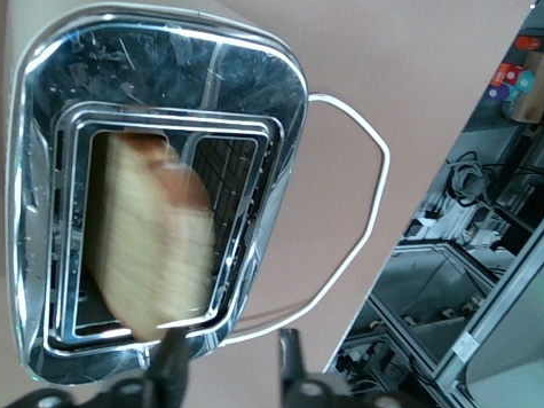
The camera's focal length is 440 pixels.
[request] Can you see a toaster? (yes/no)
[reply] yes
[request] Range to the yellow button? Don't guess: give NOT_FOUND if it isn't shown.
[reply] NOT_FOUND
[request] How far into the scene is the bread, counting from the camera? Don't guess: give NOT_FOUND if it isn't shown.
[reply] 21.5 cm
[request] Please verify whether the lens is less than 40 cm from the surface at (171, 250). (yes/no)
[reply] yes
